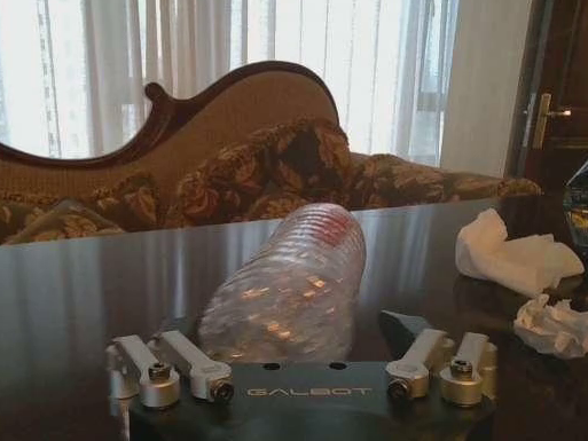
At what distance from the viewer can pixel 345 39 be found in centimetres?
262.1

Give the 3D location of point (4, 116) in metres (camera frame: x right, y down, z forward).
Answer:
(-1.230, -0.443, 1.840)

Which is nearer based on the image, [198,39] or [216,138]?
[216,138]

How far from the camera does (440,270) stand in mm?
376

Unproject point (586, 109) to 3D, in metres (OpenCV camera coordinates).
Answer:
(1.332, -0.508, 2.113)

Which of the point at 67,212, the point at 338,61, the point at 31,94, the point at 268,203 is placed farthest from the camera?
the point at 338,61

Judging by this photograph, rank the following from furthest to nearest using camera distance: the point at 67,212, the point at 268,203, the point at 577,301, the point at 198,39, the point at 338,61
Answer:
the point at 338,61 > the point at 198,39 > the point at 268,203 > the point at 67,212 > the point at 577,301

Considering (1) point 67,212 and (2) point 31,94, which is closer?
(1) point 67,212

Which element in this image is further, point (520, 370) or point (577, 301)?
point (577, 301)

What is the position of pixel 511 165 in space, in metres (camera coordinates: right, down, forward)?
(1.021, -0.259, 2.164)

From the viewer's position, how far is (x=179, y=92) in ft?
7.16

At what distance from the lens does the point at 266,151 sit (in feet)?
5.12

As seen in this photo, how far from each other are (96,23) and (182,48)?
40.1 cm

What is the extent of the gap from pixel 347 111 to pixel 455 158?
68.9 centimetres

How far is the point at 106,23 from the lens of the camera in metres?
1.96

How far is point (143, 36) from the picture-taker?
2059 millimetres

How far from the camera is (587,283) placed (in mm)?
369

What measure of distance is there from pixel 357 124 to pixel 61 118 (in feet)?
5.45

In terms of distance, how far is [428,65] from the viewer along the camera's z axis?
2986 millimetres

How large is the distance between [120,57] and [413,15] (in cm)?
181.5

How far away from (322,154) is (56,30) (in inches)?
50.28

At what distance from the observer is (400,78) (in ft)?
9.49

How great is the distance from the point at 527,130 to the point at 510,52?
37.5cm
